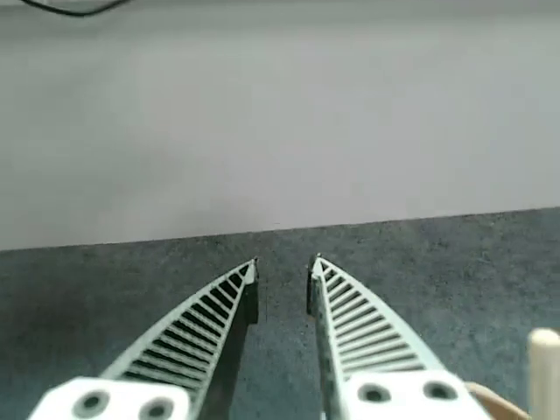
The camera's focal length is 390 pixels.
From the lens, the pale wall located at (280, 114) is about 33 cm away.
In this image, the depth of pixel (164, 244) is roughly 45 cm.
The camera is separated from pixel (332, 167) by 38 cm.
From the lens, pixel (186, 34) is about 27 cm away.
